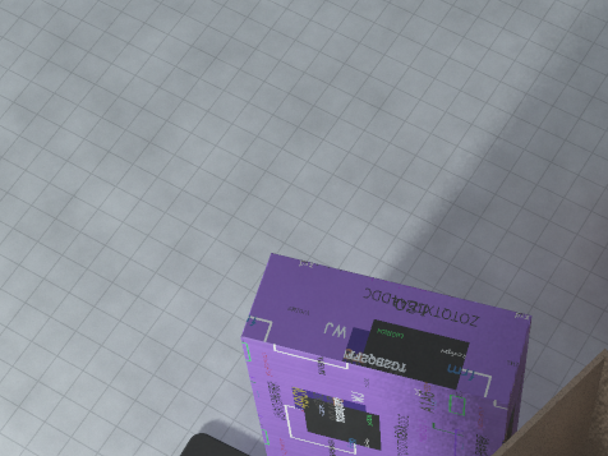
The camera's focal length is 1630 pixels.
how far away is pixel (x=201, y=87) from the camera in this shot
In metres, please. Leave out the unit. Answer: 1.37
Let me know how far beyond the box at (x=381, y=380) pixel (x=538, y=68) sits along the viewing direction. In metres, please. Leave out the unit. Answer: 0.36
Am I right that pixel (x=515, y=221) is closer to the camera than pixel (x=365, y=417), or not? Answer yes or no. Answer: no
